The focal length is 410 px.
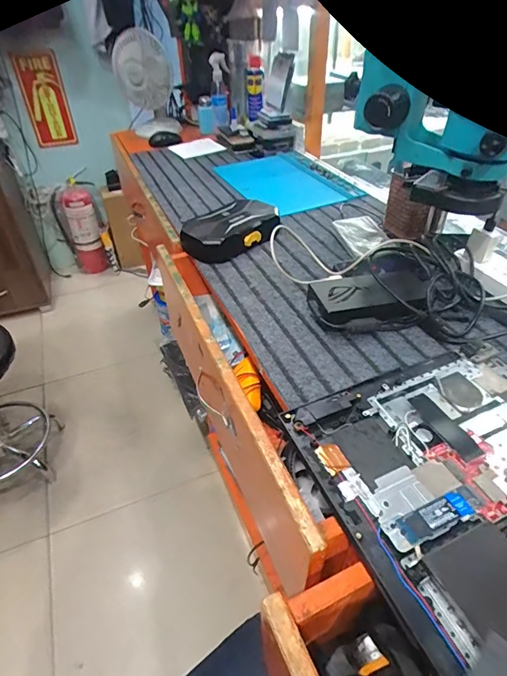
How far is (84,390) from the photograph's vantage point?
60.65 inches

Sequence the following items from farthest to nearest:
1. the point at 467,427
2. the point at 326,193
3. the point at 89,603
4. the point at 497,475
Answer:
the point at 89,603, the point at 326,193, the point at 467,427, the point at 497,475

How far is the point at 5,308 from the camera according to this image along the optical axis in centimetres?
189.5

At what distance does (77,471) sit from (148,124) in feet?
3.74

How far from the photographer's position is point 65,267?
2.23 meters

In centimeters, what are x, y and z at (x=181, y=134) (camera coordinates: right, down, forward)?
(-24.5, -69.5, 138.9)

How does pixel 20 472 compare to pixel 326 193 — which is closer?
pixel 326 193

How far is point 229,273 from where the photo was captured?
69.5 centimetres

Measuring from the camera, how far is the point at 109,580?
108.0 cm

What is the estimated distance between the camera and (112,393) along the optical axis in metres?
1.48

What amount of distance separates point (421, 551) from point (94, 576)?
104.4 cm

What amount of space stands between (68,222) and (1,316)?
1.783ft

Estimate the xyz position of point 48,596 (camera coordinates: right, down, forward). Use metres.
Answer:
(-0.524, 0.660, 1.039)

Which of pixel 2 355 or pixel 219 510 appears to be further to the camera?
pixel 219 510

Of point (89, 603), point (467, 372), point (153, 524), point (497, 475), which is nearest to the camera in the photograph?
point (497, 475)

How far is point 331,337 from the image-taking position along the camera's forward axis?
55.7 centimetres

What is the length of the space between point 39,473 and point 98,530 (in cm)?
27.8

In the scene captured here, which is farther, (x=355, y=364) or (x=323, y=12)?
(x=323, y=12)

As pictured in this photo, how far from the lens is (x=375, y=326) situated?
0.56 m

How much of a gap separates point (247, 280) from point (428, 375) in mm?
322

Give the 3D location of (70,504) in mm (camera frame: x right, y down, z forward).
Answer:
(-540, 492, 1198)

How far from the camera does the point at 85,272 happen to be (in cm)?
227.2

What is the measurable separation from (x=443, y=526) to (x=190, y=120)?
147.5 cm
